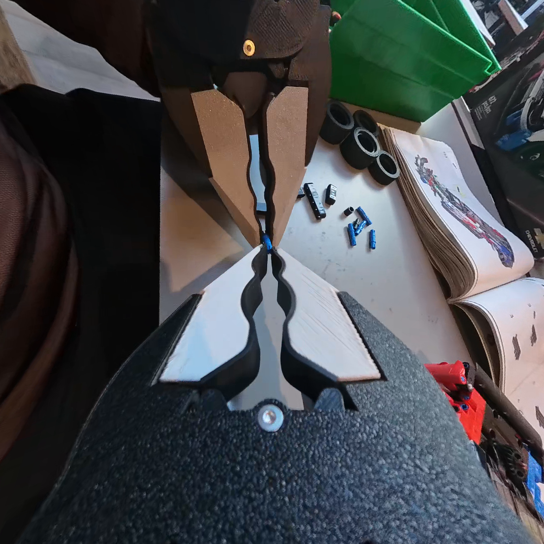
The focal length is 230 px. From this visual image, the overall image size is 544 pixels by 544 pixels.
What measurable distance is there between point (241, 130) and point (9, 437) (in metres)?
0.25

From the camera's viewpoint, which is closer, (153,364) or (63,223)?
(153,364)

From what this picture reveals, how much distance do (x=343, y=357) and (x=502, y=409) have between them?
0.22 meters

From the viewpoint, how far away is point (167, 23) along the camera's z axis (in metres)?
0.10

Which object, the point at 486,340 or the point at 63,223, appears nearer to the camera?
the point at 63,223

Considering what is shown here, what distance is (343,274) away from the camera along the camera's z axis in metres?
0.22

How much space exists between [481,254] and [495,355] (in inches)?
4.56

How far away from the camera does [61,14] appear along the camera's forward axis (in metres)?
0.15

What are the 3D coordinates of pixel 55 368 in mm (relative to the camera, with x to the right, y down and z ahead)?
(-170, 76, 180)

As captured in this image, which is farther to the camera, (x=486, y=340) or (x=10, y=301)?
(x=486, y=340)

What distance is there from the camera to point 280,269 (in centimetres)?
12.0

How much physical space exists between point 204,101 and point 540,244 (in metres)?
0.62

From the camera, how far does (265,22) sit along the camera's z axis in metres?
0.11

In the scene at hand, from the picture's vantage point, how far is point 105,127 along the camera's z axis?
0.827ft

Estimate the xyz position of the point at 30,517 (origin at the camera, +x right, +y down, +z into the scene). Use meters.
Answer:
(-0.160, 0.163, 0.152)

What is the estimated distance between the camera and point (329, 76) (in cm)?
12.6

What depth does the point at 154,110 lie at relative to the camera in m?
0.28

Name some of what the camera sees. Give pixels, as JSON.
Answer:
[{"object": "pin", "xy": [267, 242]}]
